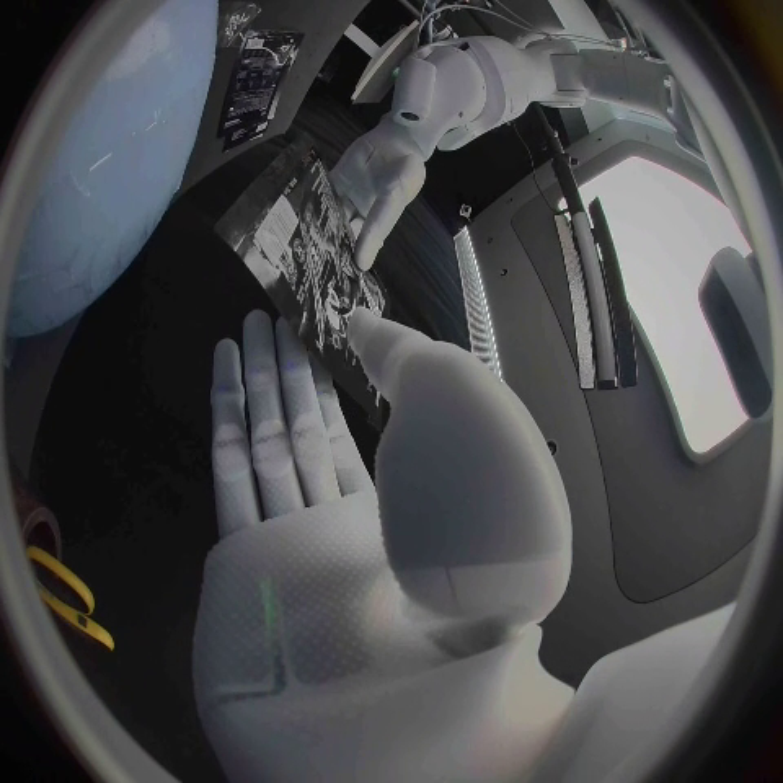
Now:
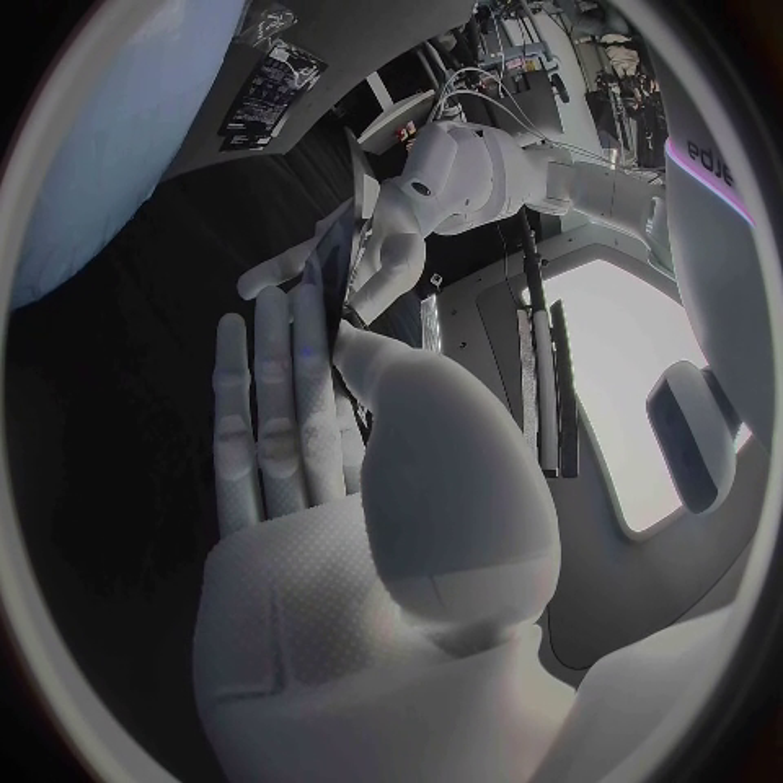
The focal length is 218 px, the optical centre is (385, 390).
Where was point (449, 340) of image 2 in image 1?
[489, 270]
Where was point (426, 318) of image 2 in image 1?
[462, 255]
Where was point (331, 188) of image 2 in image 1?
[338, 150]
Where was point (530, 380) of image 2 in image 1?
[579, 288]
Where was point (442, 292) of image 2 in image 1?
[474, 222]
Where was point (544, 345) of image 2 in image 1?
[587, 248]
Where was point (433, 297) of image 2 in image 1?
[465, 230]
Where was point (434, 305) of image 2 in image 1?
[468, 238]
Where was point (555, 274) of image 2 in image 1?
[590, 178]
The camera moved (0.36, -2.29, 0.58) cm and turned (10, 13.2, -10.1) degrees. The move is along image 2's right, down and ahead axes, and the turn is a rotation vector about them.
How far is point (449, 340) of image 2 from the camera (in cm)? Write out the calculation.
Match in image 1: (489, 270)
Lens distortion: too large to triangulate
Estimated depth ≈ 226.0 cm
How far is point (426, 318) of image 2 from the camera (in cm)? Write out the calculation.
Match in image 1: (462, 255)
Lens distortion: too large to triangulate
Estimated depth ≈ 266.3 cm
